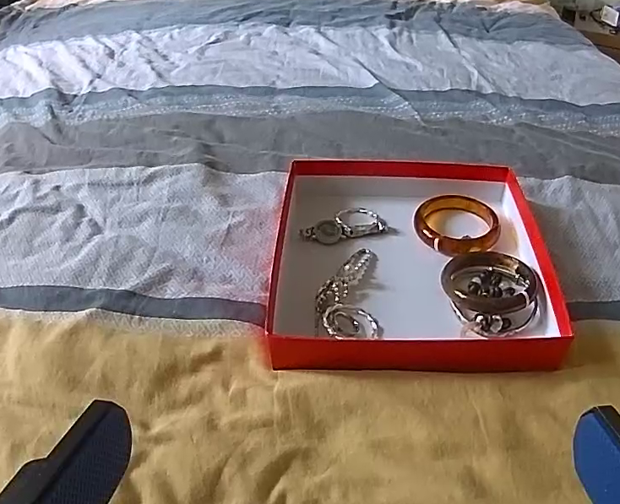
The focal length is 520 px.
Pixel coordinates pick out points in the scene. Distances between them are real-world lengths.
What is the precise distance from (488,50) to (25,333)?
0.906 metres

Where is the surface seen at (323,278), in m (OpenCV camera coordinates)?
(0.011, 0.020, 0.407)

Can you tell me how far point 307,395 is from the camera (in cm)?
32.1

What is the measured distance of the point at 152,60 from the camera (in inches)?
32.82

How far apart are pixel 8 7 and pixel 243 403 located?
1.538m

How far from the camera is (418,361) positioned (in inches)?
12.74

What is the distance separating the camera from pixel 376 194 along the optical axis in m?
0.483

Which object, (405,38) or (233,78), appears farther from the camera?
(405,38)

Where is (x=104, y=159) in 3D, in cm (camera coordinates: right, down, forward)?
(-23.3, -10.4, 55.2)

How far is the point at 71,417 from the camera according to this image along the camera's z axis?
0.990ft

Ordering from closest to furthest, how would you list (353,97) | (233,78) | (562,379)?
(562,379) < (353,97) < (233,78)

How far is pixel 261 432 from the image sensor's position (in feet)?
0.996

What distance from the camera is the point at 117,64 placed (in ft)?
2.703

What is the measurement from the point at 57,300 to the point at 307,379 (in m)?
0.212

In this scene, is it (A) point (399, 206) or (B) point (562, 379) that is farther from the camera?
(A) point (399, 206)

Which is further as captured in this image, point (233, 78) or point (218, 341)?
point (233, 78)

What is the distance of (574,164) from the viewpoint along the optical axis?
540 millimetres

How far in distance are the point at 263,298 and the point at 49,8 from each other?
4.431 ft

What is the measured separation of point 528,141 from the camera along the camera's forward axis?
58.7 cm

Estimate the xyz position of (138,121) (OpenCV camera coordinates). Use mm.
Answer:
(-222, -166, 632)

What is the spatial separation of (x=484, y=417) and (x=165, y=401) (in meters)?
0.203

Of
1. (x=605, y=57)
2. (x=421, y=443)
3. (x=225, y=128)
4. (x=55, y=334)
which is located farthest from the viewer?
(x=605, y=57)

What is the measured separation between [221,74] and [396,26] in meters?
0.425
